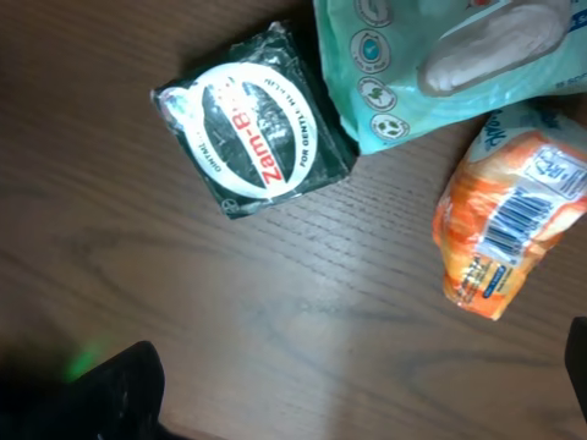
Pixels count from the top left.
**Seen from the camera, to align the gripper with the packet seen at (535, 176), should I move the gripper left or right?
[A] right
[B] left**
A

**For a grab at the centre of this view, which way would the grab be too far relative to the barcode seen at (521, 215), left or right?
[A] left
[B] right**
A

